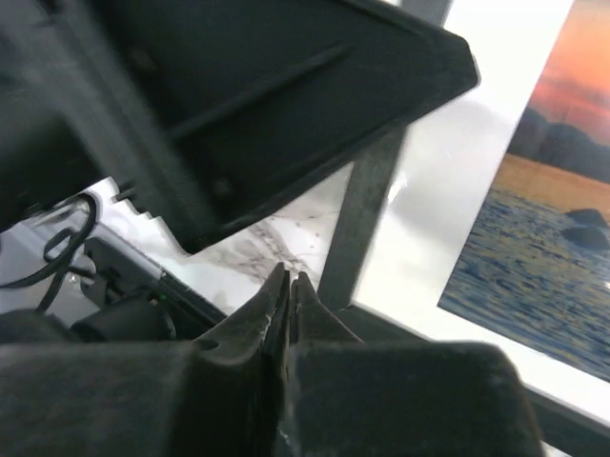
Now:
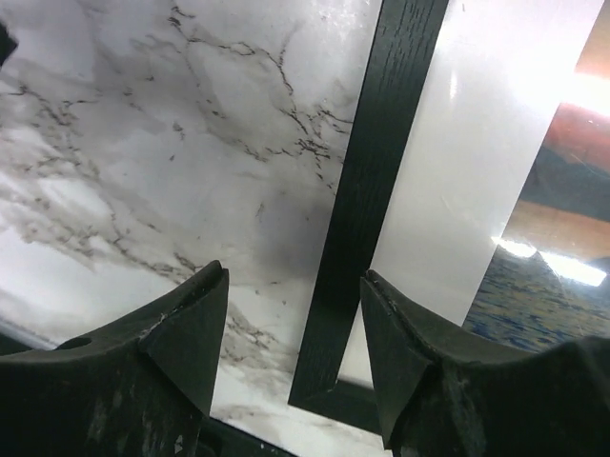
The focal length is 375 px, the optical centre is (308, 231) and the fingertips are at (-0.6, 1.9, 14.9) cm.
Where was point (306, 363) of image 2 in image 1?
[325, 289]
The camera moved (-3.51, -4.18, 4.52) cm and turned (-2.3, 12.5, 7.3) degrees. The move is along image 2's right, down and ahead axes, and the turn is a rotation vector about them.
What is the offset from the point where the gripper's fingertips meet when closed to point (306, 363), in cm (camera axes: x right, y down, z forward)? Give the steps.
Match in image 1: (325, 289)
Lens distortion: small
With the camera's turn undone = (325, 289) rotated by (2.3, -12.5, -7.3) degrees = (249, 277)
Parallax in y = 277 - 363 = -86 px
Pixels from centre = 277 - 231 = 46 px
Depth = (focal length * move down - pixels from centre * move ahead) / parallax = (375 * (-4.18) - 46 * 4.52) / (-86) = (-1567.5 - 207.92) / (-86) = -1775.42 / (-86) = 20.6 cm
Right of the camera = (x - centre x) * depth / focal length = (306 - 308) * 20.6 / 375 = -0.1 cm
Down from the camera = (y - centre y) * depth / focal length = (363 - 231) * 20.6 / 375 = 7.3 cm
Offset = (right, down, depth) - fingertips = (-0.1, 7.3, 20.6) - (-0.6, 1.9, 14.9) = (0.5, 5.4, 5.7) cm
Between the fingers? no
